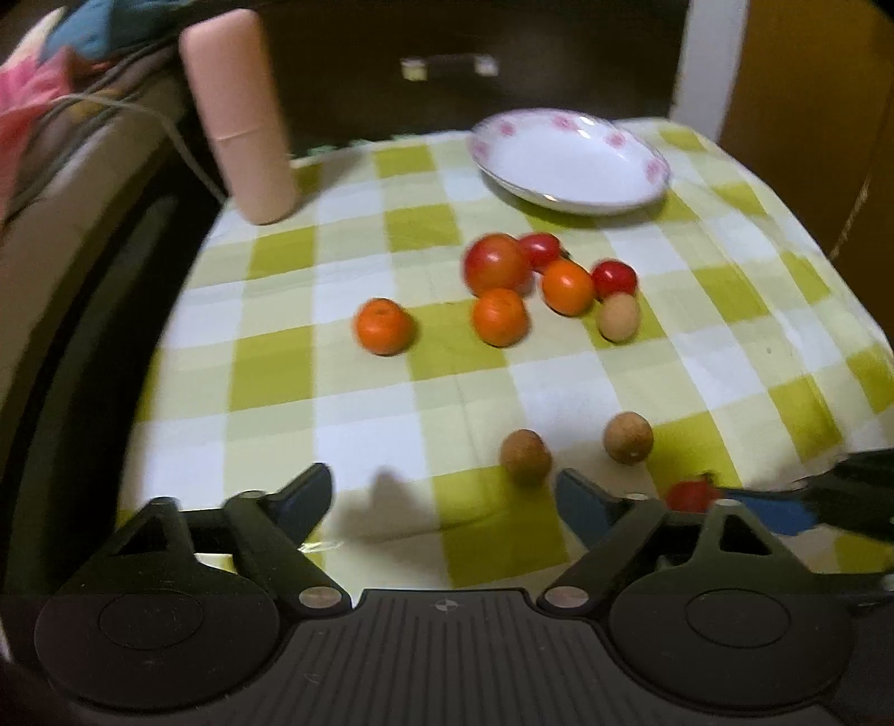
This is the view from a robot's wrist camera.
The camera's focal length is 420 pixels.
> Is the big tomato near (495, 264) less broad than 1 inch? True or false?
False
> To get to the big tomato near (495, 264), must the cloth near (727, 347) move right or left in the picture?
left
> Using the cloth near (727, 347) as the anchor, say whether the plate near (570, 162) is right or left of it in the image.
left
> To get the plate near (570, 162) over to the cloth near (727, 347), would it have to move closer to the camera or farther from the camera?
closer
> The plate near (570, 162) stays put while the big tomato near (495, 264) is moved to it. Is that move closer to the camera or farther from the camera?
farther
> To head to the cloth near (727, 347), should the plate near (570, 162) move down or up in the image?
down
